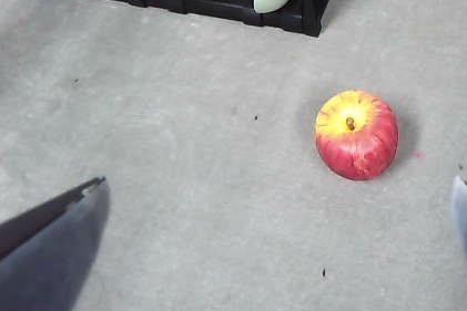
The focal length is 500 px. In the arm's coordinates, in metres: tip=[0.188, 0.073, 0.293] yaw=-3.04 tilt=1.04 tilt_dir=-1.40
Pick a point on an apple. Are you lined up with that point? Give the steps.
Apple: pixel (356, 135)
Where the gripper would land if lowered straight down: below the picture
Offset right in the picture ≈ 0.026 m
Offset up in the picture ≈ 0.157 m
Picture right, in the arm's axes = (cos(yaw), sin(yaw)) = (cos(-3.04), sin(-3.04)) = (-0.995, -0.101)
Picture up, in the arm's axes = (-sin(yaw), cos(yaw)) = (0.101, -0.995)
Move = offset right * picture right + offset up * picture up = 0.026 * (-0.995, -0.101) + 0.157 * (0.101, -0.995) = (-0.010, -0.159) m
Goal = tip + move = (0.188, 0.073) + (-0.010, -0.159) = (0.178, -0.086) m
Length of the move = sqrt((-0.010)^2 + (-0.159)^2) = 0.159 m
Lined up (within 0.02 m)? 0.159 >= 0.02, so no
